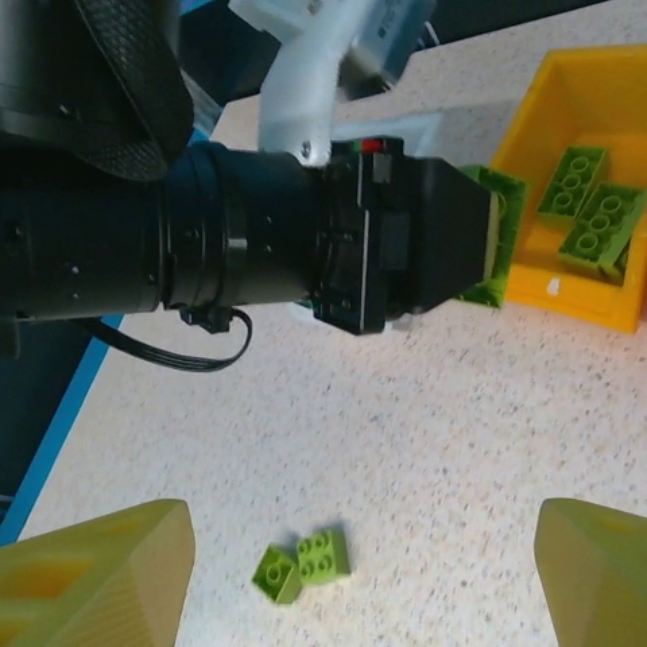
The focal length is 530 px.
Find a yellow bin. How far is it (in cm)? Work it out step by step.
Pixel: (642, 101)
Edges: (558, 310), (631, 45)
Apparent size = √((631 - 558)² + (310 - 45)²) = 275 px
Real size ≈ 18.1 cm
Distance from the camera = focal length · real size / apparent size = 530 · 18.1 / 275 = 34.9 cm
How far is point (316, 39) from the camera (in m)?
0.181
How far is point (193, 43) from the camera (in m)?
0.734
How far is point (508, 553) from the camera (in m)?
0.334
